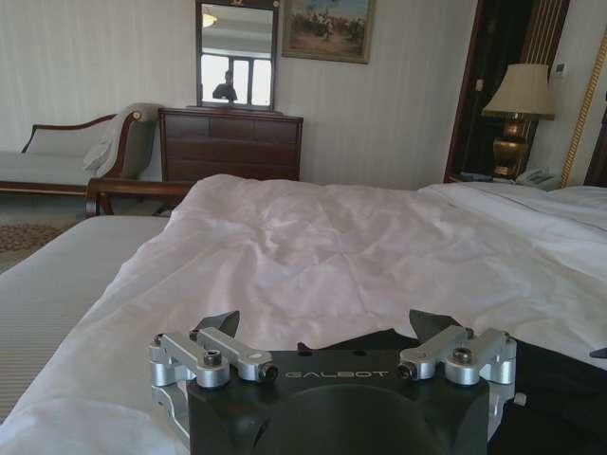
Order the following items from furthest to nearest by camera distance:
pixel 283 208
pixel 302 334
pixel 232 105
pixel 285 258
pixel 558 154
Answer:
pixel 232 105 > pixel 558 154 > pixel 283 208 > pixel 285 258 > pixel 302 334

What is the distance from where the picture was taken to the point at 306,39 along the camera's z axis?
10.821ft

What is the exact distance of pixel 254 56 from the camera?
327.6 centimetres

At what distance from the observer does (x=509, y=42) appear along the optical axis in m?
3.125

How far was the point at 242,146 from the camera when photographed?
10.098 feet

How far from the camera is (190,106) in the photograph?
3.299 meters

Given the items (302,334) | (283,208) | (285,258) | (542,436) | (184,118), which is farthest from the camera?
(184,118)

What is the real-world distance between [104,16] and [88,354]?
3555 millimetres

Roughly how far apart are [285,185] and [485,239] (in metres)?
0.812

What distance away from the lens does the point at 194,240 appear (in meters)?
0.891

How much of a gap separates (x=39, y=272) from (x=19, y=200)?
267.0cm

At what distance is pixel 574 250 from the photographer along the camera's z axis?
1015 millimetres

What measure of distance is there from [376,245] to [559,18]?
246.2 cm

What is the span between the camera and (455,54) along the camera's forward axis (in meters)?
3.478

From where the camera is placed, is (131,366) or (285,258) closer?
(131,366)

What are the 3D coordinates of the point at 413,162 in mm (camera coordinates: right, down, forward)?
(1098, -704, 3767)

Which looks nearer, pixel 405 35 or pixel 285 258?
pixel 285 258

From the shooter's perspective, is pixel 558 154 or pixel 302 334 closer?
pixel 302 334

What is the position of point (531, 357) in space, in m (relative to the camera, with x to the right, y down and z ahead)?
(0.348, 0.193, 0.570)

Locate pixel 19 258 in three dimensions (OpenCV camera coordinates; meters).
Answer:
(-1.649, 0.151, 2.141)

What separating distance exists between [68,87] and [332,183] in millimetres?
2504

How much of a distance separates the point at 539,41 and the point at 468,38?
1027 mm

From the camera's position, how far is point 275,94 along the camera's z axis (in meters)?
3.428
